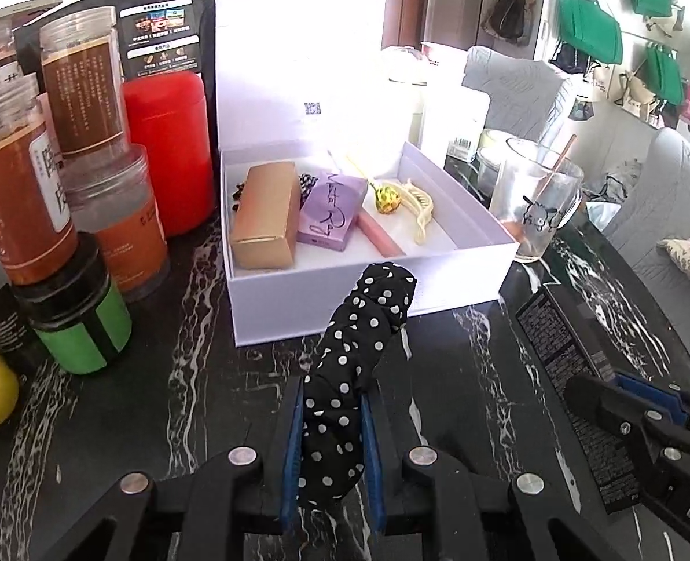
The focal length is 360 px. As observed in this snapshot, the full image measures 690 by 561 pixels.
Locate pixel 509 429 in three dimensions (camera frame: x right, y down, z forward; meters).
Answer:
(0.110, 0.096, 0.201)

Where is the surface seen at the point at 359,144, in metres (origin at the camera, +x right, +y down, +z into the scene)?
(0.018, -0.159, 0.396)

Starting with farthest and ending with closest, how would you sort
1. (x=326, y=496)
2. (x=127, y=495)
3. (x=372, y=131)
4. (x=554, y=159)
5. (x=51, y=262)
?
(x=372, y=131) → (x=554, y=159) → (x=51, y=262) → (x=326, y=496) → (x=127, y=495)

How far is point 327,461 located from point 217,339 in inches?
6.26

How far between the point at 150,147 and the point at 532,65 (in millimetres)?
860

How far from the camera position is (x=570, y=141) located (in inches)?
11.90

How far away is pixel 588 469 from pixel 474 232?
223 millimetres

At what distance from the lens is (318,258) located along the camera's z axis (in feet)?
1.007

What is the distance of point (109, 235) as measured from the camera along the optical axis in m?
0.212

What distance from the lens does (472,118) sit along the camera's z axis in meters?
0.493

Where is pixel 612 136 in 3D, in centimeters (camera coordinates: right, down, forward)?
(176.1, -95.9, 169.9)

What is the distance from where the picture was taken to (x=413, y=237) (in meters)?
0.344

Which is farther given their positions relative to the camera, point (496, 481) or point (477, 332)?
point (477, 332)

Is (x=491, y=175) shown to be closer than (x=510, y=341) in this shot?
No

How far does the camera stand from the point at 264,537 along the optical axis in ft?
0.472

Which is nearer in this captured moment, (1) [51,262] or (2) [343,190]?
(1) [51,262]

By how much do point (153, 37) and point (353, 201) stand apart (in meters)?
0.296

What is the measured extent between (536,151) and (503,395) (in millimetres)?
253

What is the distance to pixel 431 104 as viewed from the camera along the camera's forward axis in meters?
0.412

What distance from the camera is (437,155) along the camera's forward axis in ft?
1.504

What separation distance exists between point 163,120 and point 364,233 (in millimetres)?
210

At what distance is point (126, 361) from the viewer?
0.697 feet

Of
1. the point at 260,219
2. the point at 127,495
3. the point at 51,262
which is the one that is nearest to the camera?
the point at 127,495
